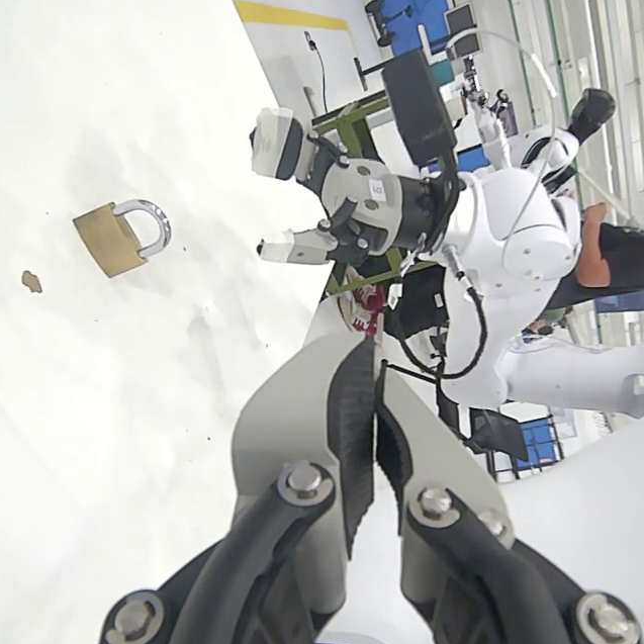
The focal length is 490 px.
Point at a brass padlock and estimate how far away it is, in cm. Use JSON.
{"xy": [105, 232], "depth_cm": 32.2}
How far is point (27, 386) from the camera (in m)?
0.266
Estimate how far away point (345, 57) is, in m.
3.757
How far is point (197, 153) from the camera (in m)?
0.491
